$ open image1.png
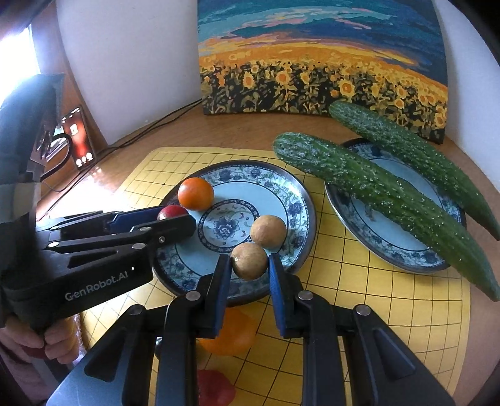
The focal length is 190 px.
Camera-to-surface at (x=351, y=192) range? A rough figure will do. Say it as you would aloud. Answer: thirteen centimetres
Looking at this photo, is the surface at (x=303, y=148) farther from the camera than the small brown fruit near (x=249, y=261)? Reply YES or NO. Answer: YES
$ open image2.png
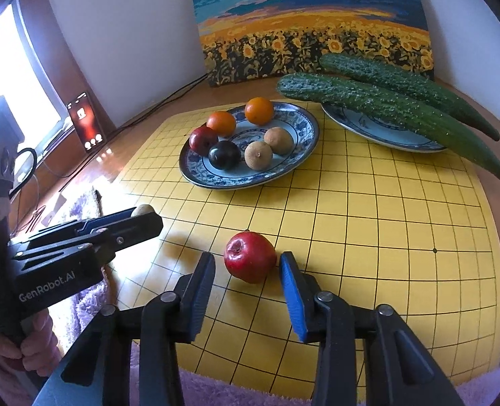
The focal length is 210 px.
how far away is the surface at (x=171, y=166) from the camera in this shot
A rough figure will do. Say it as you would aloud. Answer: twenty-four centimetres
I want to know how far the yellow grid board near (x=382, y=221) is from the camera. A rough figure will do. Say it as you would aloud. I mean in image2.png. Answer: thirteen centimetres
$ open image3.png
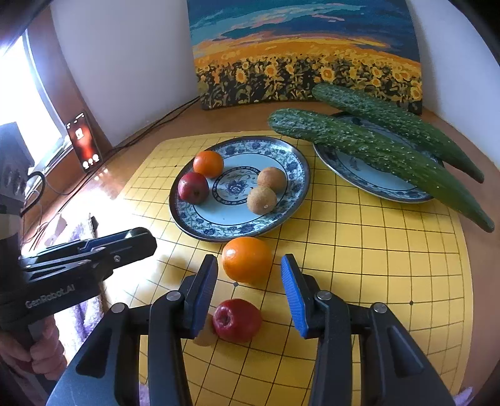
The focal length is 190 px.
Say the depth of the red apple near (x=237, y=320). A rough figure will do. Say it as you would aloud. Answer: ten centimetres
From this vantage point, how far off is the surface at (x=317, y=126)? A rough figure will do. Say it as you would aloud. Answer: seventeen centimetres
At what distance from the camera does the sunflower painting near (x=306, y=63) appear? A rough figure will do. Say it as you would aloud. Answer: twenty-eight centimetres
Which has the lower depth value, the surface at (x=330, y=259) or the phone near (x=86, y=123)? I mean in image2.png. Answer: the surface at (x=330, y=259)
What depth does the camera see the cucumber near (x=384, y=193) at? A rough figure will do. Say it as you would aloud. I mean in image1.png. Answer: eleven centimetres
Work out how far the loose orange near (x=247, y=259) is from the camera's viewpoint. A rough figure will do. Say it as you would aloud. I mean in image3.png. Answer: twelve centimetres
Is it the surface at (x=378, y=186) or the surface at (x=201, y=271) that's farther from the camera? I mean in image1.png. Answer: the surface at (x=201, y=271)
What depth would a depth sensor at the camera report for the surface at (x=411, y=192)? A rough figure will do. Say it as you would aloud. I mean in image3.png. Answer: fourteen centimetres
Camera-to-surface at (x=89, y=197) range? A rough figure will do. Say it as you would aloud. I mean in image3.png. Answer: thirty centimetres
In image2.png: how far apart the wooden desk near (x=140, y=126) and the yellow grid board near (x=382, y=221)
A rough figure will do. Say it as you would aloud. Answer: forty-eight centimetres
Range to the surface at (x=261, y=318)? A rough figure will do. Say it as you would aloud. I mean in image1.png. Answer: twelve centimetres
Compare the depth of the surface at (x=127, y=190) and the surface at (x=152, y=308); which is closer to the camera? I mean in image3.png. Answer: the surface at (x=152, y=308)
